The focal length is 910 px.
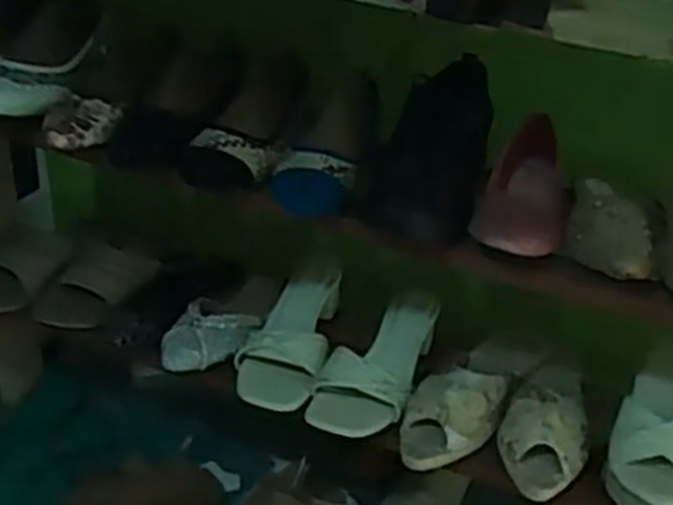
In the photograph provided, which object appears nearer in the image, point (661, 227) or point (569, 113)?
point (661, 227)

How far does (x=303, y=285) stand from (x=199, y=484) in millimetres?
313

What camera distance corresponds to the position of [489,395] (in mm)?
910

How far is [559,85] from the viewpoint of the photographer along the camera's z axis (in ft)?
3.445

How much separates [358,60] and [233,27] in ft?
0.573

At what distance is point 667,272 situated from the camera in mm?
766

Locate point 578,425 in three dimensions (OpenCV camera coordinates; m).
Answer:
(0.241, 0.172, 0.893)

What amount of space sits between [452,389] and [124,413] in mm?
598

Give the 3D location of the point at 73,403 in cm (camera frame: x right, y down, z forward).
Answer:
(-38.8, 22.3, 135.1)

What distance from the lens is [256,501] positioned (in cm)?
109.5

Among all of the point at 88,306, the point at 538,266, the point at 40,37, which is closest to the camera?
the point at 538,266

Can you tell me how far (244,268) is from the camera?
3.730 feet

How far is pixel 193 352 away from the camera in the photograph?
3.269 ft

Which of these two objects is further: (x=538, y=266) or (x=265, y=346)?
(x=265, y=346)

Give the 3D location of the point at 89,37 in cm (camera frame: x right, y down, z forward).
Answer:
(-27.5, -23.9, 102.0)

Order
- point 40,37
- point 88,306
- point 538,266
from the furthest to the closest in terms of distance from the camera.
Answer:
1. point 88,306
2. point 40,37
3. point 538,266

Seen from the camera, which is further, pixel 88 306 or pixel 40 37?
pixel 88 306

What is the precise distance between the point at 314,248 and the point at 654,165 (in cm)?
41.0

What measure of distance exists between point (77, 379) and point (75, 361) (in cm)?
3.0

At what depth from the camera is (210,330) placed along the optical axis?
1.008 m

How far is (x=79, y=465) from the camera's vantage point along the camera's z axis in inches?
46.86

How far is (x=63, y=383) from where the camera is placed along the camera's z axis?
1.394 m

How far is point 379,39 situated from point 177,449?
60.2 centimetres
